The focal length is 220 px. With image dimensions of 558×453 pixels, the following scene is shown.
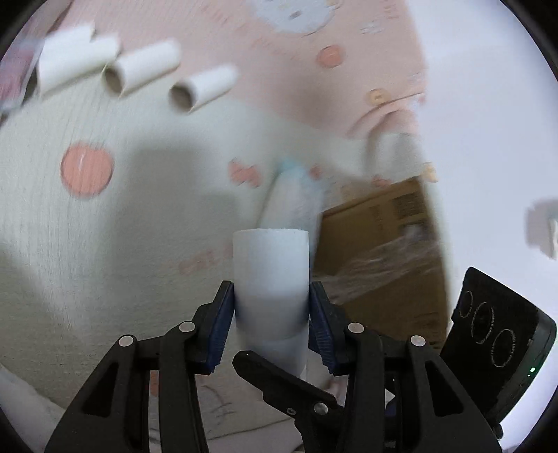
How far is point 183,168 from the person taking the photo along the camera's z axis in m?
0.205

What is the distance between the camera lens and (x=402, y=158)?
1.516 ft

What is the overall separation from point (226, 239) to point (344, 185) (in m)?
0.385

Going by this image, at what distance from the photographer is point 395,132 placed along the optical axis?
0.461m

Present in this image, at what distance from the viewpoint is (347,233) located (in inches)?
11.06

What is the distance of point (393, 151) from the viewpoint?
47.4 centimetres

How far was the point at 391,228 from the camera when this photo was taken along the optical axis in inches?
9.37

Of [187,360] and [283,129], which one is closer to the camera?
[187,360]

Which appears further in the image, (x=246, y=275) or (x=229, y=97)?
(x=229, y=97)

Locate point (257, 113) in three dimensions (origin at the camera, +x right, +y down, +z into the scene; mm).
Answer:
(-30, -200, 324)

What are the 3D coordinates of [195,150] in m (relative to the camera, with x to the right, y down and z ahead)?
(-0.091, -0.092, 0.220)

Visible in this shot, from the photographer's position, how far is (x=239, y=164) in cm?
26.6

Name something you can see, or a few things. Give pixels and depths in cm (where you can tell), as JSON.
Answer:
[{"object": "cream quilted blanket", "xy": [87, 244]}, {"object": "plain white wall", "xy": [488, 139]}, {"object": "pink cartoon-cat sheet", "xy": [296, 69], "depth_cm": 32.8}]

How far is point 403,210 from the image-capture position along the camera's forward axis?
22.7cm

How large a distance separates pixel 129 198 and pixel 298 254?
0.154 metres

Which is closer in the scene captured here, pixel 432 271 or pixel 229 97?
pixel 432 271

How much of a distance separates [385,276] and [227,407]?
241 mm

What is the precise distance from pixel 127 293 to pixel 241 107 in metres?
0.299
